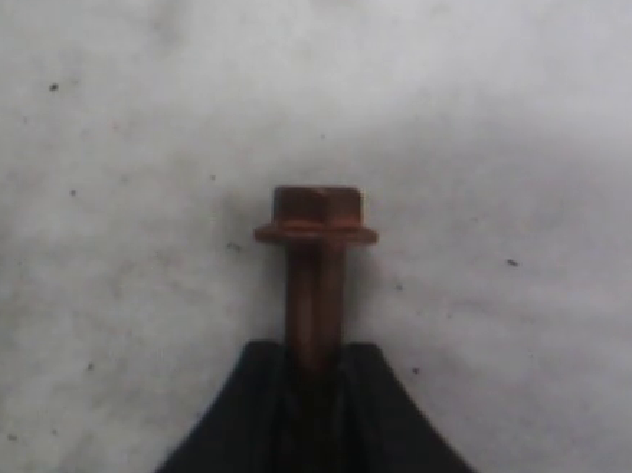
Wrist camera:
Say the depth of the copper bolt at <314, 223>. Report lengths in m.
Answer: The camera is 0.106 m from the copper bolt at <314, 223>.
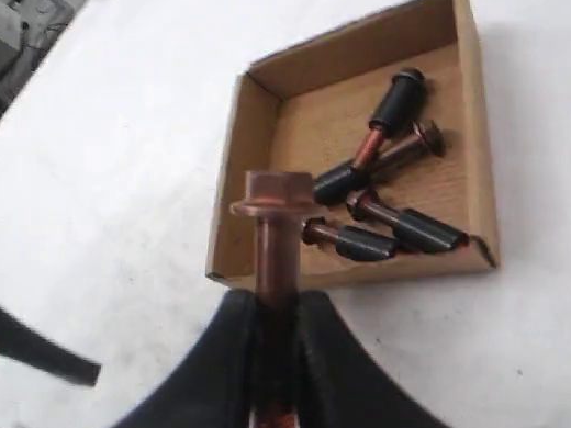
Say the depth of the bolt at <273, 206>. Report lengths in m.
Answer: The camera is 0.109 m from the bolt at <273, 206>.
